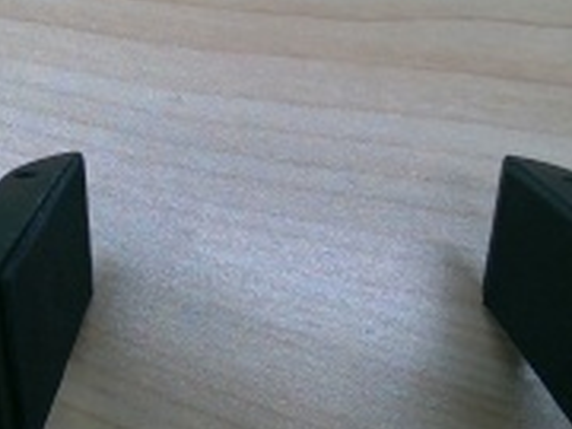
From where the picture was taken, the surface at x=392, y=389 is about 100 mm away.
The straight-line distance between the surface at x=115, y=122 and the surface at x=357, y=357 is 56 mm.
The surface at x=11, y=135 lies at roughly 115 mm from the camera.
In this image, the depth of the surface at x=357, y=357 is roughly 102 mm.
The surface at x=230, y=316 and the surface at x=446, y=325 are 32 mm apart.
The distance between the camera and the surface at x=344, y=322 comes out to 104 mm.
